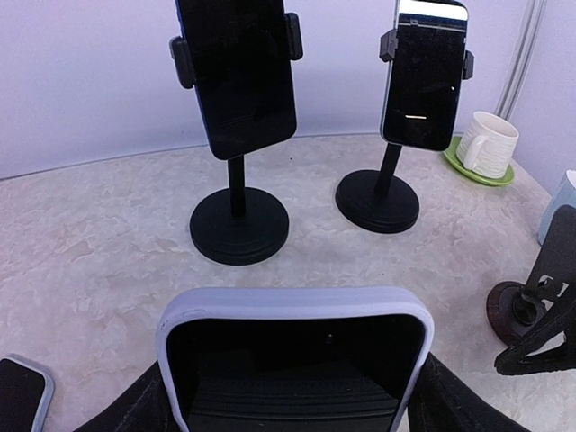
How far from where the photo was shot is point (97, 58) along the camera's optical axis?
1.202ft

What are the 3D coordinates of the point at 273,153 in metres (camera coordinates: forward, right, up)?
(0.482, -0.024, 0.096)

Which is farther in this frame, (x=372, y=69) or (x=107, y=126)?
(x=372, y=69)

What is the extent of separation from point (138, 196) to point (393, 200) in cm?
33.4

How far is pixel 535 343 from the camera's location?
15.0 cm

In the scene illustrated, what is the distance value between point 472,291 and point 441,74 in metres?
0.233

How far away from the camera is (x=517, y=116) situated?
0.592 metres

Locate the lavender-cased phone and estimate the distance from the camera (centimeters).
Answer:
(292, 310), 7.0 centimeters

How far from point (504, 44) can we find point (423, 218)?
478 millimetres

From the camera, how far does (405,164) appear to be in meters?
0.487

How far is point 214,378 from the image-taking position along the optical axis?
0.075m

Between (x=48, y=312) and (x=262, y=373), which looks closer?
(x=262, y=373)

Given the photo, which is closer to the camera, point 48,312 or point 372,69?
point 48,312

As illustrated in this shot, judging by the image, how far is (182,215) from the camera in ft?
1.214

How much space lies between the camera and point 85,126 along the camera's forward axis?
1.414ft

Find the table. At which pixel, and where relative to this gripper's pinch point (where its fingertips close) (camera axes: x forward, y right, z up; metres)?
[90,243], offset (0.231, -0.236, 0.019)

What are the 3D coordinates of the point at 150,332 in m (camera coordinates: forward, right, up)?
(0.257, -0.126, -0.105)

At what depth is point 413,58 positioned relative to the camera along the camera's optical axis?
0.235 m

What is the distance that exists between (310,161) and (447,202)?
0.700ft
